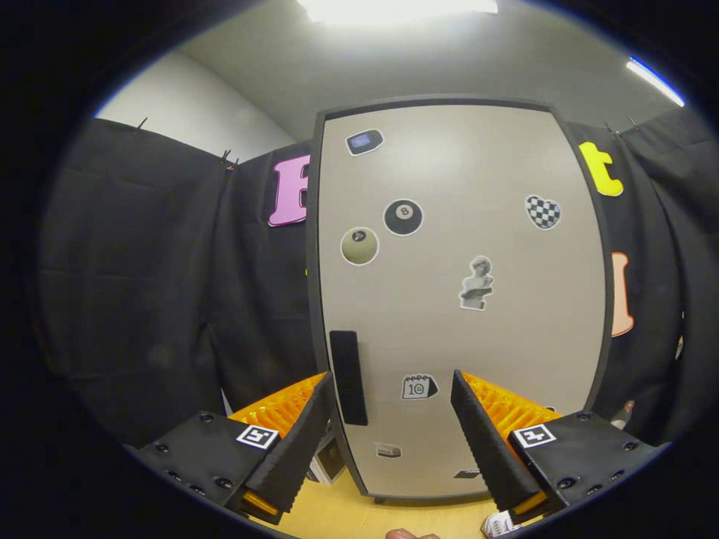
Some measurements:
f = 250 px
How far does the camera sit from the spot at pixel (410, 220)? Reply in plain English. The distance from the camera to the spot at pixel (410, 220) comes out to 10.5 inches.
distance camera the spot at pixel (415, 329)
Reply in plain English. The estimated depth of the spot at pixel (415, 329) from the camera is 10.2 inches.
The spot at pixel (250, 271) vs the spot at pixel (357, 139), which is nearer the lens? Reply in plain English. Comparing how far the spot at pixel (250, 271) and the spot at pixel (357, 139) are from the camera, the nearer is the spot at pixel (357, 139).
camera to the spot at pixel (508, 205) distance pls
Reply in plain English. The spot at pixel (508, 205) sits 9.1 inches from the camera.
